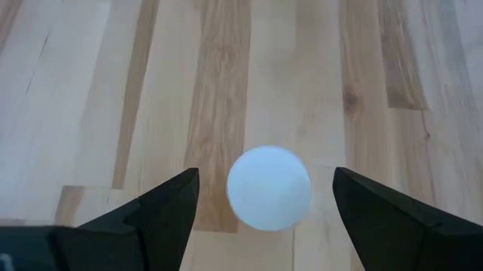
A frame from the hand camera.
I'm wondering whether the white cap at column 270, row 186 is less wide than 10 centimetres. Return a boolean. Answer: True
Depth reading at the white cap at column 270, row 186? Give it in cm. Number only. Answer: 13.1
